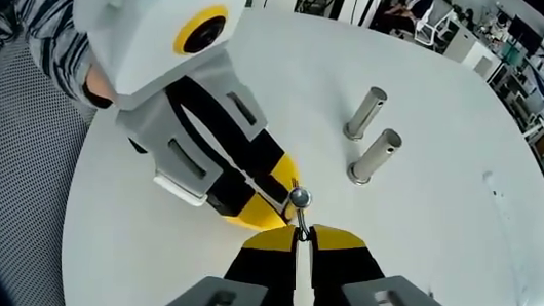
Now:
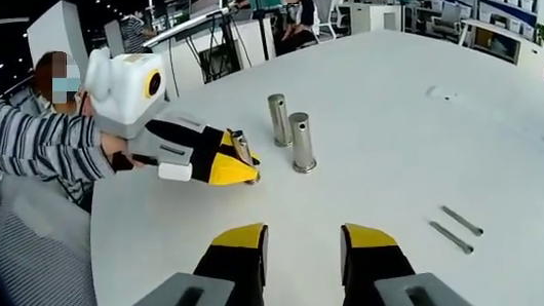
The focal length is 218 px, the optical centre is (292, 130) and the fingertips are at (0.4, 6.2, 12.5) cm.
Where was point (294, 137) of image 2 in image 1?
[373, 149]
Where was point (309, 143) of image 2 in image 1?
[380, 163]
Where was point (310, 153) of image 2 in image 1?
[373, 170]
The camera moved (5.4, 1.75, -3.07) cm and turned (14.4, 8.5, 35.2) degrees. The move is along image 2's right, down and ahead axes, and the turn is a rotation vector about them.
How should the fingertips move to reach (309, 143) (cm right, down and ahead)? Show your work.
Same point in image 1: (380, 163)
Lens distortion: too large to triangulate
Depth ≈ 21.7 cm
Right of the camera = (x - centre x) · depth / focal length = (309 - 292) · 21.7 / 218 = 1.7 cm
Down from the camera = (y - centre y) · depth / focal length = (143 - 130) · 21.7 / 218 = 1.3 cm
From the fingertips = (right, down, depth) - fingertips = (1.7, 1.3, 21.7) - (0.4, 6.2, 12.5) = (1.3, -4.9, 9.2) cm
Between the fingers? no
